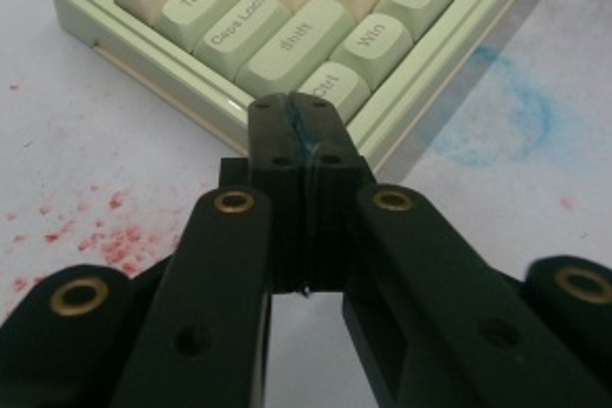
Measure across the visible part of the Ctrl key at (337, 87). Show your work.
Physical size ≈ 1.6 cm
Endpoints: (315, 73), (360, 103)
Size in the image = sqrt((360 - 315)^2 + (103 - 73)^2) = 54 px
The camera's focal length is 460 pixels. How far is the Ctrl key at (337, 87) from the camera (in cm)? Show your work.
Distance from the camera = focal length * physical size / size in the image = 460 * 1.6 / 54 = 13.6 cm
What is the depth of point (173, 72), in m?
0.150
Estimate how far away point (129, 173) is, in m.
0.163
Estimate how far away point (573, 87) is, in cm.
15.4
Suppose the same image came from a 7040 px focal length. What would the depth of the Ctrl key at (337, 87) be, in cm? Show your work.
Distance from the camera = focal length * physical size / size in the image = 7040 * 1.6 / 54 = 208.6 cm
